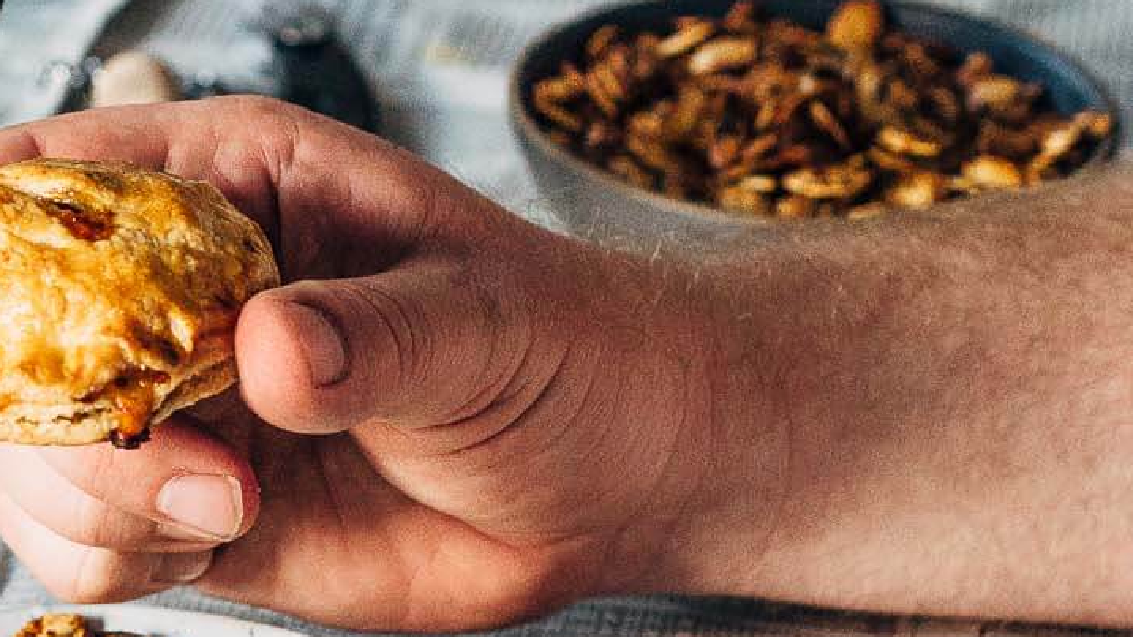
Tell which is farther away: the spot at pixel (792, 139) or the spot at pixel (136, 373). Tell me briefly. I'd go with the spot at pixel (792, 139).
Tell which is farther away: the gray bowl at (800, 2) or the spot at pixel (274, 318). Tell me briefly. I'd go with the gray bowl at (800, 2).
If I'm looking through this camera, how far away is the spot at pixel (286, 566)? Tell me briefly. The camera is 36.7 in from the spot at pixel (286, 566).
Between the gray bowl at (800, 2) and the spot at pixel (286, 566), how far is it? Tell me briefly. Best guess: 8.5 in.
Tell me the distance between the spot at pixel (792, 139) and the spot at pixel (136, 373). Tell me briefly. Straight line: 9.0 in.
